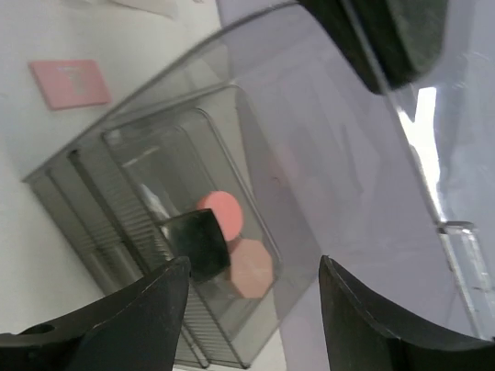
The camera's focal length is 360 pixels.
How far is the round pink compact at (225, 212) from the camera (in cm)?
39.6
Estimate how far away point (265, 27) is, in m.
0.205
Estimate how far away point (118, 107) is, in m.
0.233
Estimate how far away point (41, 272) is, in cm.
35.8
